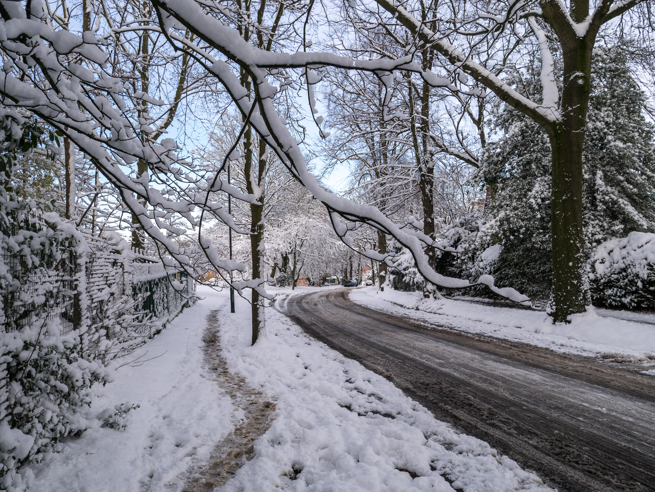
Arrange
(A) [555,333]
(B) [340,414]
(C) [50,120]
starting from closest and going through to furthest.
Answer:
(C) [50,120] → (B) [340,414] → (A) [555,333]

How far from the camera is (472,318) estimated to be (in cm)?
1030

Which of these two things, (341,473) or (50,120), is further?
(341,473)

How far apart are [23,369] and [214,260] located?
6.40ft

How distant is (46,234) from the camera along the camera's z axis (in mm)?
2975

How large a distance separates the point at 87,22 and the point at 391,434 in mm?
9282

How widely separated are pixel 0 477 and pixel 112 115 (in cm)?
248

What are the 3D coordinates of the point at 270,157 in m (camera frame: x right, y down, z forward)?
(-3.01, -4.69, 18.12)

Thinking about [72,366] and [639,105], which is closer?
[72,366]

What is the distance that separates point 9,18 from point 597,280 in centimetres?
1255

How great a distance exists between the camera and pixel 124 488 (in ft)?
8.21

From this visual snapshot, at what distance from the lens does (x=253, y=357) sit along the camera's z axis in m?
6.37

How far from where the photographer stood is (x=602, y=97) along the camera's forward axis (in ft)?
34.0

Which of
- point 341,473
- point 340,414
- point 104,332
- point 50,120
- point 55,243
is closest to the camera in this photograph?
point 50,120

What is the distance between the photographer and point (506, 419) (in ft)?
11.9

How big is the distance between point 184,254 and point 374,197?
1394 cm

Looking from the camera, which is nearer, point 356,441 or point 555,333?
point 356,441

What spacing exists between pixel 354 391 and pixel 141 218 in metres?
3.48

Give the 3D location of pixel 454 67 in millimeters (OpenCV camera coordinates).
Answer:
(808, -1131, 2160)

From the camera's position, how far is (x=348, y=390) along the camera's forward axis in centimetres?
458

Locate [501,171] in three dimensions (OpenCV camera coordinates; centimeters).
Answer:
(630, -269, 1230)

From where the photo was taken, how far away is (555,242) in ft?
26.3

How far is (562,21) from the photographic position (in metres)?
7.86
